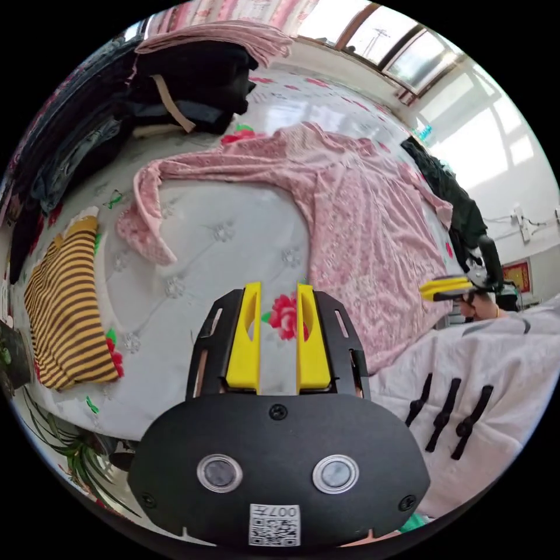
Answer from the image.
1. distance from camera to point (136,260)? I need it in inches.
Approximately 7.6in.
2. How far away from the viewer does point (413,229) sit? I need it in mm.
I'd estimate 349mm.
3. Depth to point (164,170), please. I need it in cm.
Roughly 20.9cm from the viewpoint.
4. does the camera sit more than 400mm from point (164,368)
no
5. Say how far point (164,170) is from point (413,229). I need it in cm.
Estimated: 59.9cm.
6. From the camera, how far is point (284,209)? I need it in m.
It's about 0.272m away.
